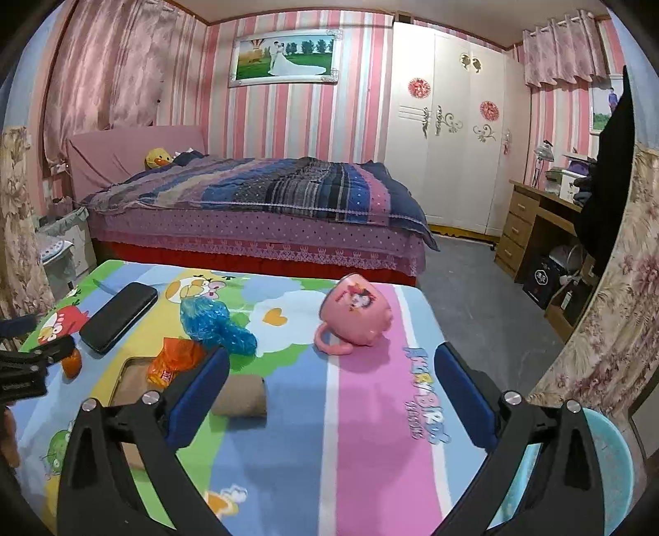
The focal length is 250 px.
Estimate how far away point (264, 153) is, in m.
2.754
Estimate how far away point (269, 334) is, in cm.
32.4
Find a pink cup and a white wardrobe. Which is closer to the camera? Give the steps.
Pink cup: at (355, 311), depth ≈ 28.9 cm
White wardrobe: at (461, 99), depth ≈ 176.9 cm
Depths: 28.9 < 176.9
Closer: pink cup
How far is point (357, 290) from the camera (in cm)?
30.0
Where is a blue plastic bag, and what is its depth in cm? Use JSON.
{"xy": [206, 323], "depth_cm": 25.7}
